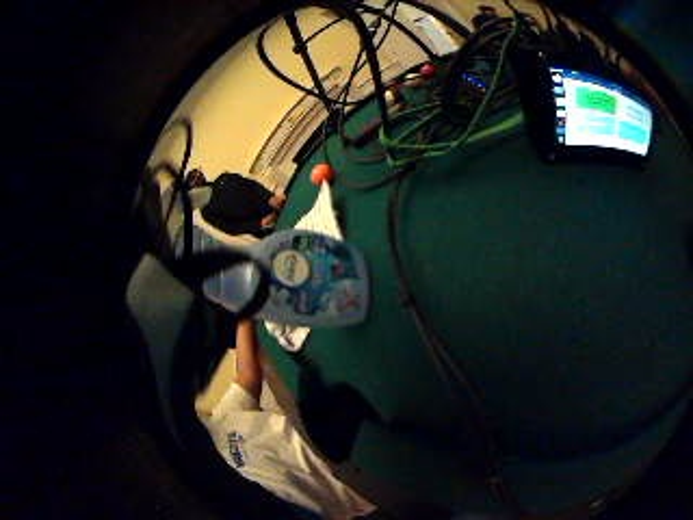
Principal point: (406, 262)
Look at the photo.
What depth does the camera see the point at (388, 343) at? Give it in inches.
6 in.
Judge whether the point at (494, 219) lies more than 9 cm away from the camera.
yes
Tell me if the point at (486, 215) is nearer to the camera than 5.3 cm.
no
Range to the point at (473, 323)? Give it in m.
About 0.11 m.
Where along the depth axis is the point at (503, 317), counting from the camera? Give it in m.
0.10 m or so.
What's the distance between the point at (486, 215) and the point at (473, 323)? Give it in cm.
roughly 8 cm
